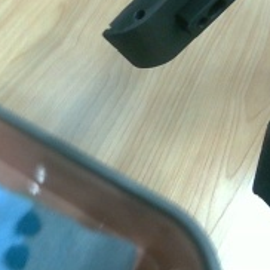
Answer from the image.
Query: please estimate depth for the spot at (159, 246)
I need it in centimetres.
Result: I'd say 21.1cm.
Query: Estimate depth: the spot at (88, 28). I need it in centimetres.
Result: About 33.6cm.
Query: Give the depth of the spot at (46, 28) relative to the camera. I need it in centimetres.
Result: The spot at (46, 28) sits about 33.2cm away.
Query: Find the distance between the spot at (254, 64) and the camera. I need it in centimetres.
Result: Close to 32.8cm.
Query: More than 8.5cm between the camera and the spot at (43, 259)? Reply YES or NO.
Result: YES
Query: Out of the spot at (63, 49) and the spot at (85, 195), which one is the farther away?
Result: My answer is the spot at (63, 49).
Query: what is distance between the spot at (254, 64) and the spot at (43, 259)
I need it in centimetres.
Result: I get 26.3cm.
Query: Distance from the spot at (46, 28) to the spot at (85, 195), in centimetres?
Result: About 20.3cm, straight-line.
